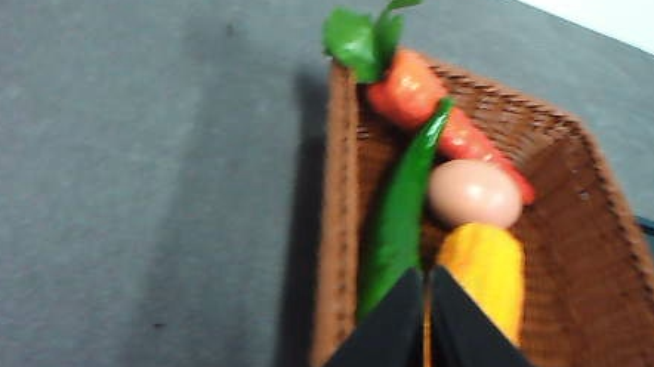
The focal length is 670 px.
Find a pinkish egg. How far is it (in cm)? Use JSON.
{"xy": [469, 190], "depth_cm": 39.1}
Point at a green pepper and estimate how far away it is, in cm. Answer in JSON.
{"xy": [391, 255], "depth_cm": 32.5}
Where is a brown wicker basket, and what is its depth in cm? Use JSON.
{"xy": [604, 333], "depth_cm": 37.0}
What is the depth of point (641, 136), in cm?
69.1
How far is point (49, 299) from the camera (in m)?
0.280
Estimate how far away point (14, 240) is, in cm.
29.2
